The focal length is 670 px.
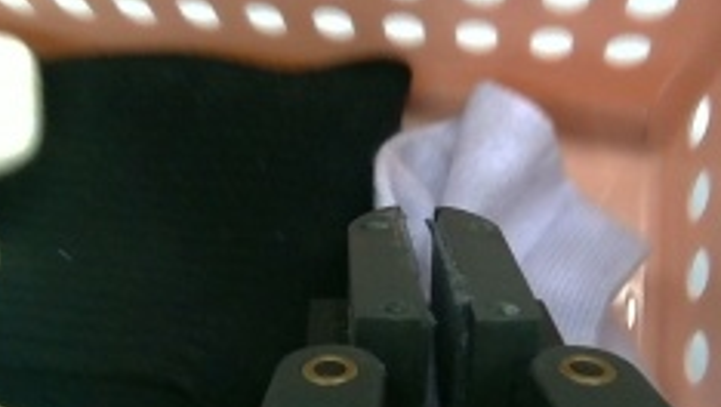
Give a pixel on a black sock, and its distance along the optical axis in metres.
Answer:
(177, 245), 0.128 metres

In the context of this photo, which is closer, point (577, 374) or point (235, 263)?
point (577, 374)

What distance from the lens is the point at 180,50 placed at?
14.6 centimetres

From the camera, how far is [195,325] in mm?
120

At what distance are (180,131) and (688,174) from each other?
102 mm

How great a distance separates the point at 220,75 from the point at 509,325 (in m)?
0.09

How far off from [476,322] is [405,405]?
0.044 feet

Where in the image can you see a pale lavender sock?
(500, 164)

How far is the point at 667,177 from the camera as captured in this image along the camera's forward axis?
0.14 meters

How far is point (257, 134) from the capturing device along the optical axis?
0.451ft

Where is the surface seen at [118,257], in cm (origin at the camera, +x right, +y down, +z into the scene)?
(-4.6, 1.0, 12.7)

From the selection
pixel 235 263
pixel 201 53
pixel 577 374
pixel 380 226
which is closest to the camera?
pixel 577 374

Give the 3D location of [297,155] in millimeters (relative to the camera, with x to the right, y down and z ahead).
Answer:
(-13, -9, 135)

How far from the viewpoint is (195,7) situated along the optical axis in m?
0.14

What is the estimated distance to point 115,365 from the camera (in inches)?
4.68

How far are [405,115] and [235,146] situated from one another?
0.04 meters

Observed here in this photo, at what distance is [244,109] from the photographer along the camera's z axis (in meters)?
0.14

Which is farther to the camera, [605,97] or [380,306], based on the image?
[605,97]

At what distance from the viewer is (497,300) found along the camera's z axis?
0.259ft
